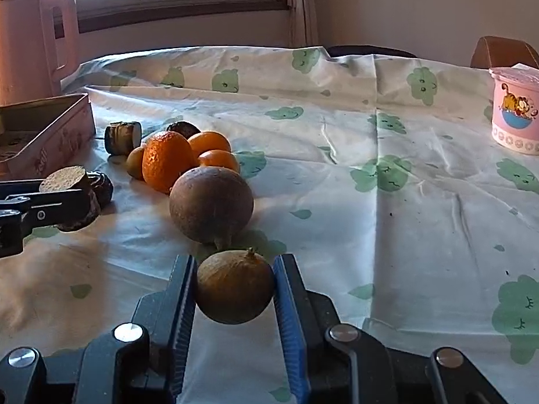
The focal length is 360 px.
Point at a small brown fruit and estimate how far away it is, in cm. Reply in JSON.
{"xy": [235, 286], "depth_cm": 10.1}
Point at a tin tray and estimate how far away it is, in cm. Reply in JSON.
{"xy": [35, 150], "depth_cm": 26.5}
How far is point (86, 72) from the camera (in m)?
0.620
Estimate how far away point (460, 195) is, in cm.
23.9
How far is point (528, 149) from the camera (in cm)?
29.8
